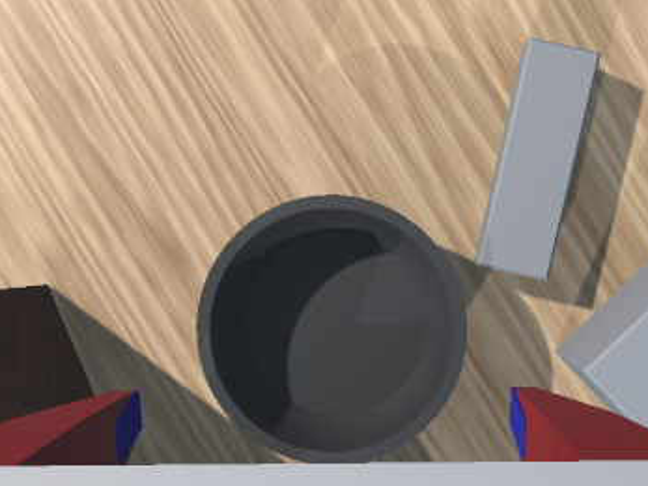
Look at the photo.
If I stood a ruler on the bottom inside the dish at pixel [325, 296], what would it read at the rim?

around 2 cm

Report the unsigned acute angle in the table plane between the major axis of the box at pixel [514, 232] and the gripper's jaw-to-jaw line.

around 77 deg

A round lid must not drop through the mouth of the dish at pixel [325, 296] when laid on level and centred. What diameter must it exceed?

around 6 cm

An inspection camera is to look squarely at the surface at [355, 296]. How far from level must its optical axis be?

around 90 deg

